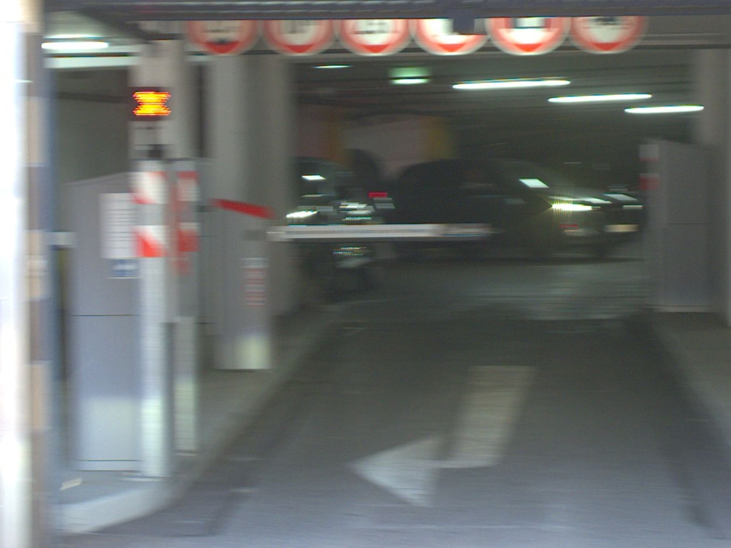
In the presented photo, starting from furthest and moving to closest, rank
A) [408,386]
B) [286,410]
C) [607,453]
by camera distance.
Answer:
[408,386], [286,410], [607,453]

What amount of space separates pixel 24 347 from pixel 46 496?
64 centimetres

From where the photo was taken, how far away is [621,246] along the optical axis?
30534 millimetres

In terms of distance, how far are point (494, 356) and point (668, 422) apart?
3167 millimetres

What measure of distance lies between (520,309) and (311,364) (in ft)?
18.0

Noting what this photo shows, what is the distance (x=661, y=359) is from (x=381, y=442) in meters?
3.88

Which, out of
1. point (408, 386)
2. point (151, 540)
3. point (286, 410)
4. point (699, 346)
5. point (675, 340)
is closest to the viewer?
point (151, 540)

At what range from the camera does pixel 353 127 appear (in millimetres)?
30082

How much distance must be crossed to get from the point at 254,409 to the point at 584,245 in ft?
61.6

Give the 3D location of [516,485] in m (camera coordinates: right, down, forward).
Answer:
(0.73, 1.01, 9.29)

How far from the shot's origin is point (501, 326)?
16.4 metres

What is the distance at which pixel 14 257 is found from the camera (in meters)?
7.11

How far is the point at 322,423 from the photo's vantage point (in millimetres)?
11321

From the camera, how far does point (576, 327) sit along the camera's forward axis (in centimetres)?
1614

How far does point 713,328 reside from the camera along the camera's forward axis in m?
14.9

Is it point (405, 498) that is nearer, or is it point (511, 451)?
point (405, 498)

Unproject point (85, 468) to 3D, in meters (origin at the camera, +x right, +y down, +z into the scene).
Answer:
(-1.33, 0.92, 9.16)

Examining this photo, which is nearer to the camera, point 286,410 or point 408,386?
point 286,410

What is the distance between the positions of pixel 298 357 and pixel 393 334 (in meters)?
2.54

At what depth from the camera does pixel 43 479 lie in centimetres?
726

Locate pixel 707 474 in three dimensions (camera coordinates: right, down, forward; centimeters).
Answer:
(169, 98, 952)

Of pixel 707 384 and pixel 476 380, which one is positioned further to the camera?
pixel 476 380

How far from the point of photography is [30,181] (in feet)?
23.2
